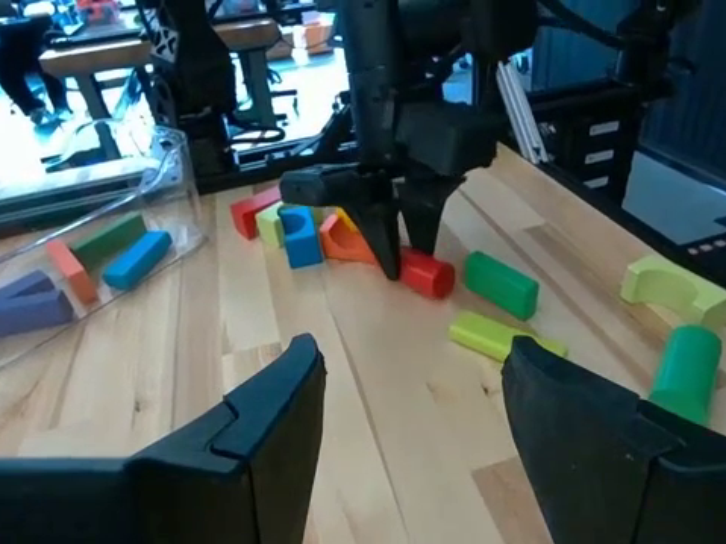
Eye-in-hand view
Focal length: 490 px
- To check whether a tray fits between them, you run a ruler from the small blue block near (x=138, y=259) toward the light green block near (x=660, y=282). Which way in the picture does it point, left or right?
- Right
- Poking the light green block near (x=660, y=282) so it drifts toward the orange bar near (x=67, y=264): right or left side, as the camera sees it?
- Right
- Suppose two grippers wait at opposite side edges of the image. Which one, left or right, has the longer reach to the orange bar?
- Right
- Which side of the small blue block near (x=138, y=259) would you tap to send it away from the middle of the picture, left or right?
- Right
